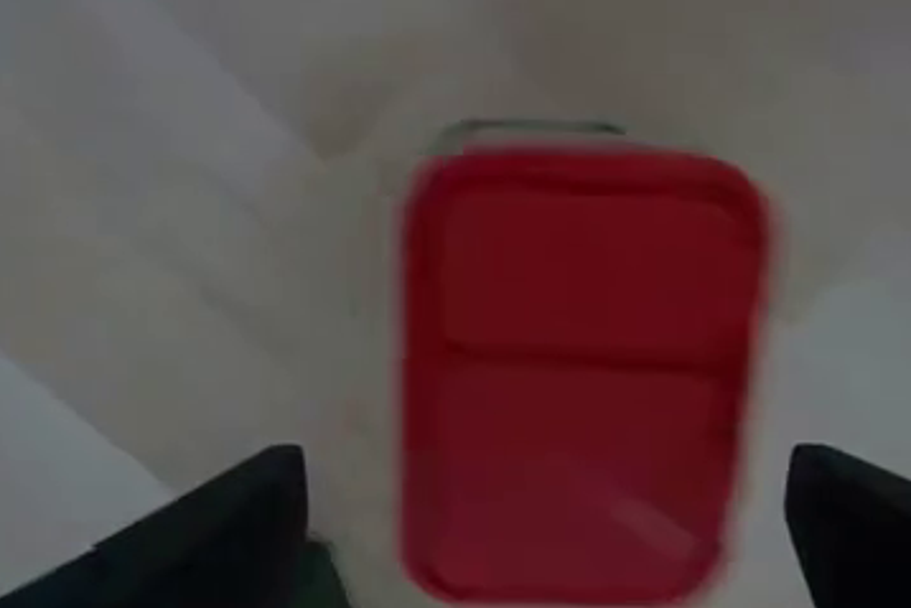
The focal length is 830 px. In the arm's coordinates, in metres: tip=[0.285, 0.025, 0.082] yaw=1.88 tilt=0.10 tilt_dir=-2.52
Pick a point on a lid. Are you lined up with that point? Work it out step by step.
Lid: at (584, 250)
Spot straight below the gripper: (547, 466)
Offset right in the picture ≈ 0.004 m
Offset up in the picture ≈ 0.029 m
Picture right, in the arm's axes = (cos(yaw), sin(yaw)) = (cos(1.88), sin(1.88)) = (-0.304, 0.953)
Picture up, in the arm's axes = (-sin(yaw), cos(yaw)) = (-0.953, -0.304)
Move = offset right × picture right + offset up × picture up = 0.004 × (-0.304, 0.953) + 0.029 × (-0.953, -0.304) = (-0.029, -0.005) m
Goal = tip + move = (0.285, 0.025) + (-0.029, -0.005) = (0.256, 0.020) m
Distance to move = √((-0.029)² + (-0.005)²) = 0.029 m
Lined up (within 0.02 m)? 0.029 ≥ 0.02, so no
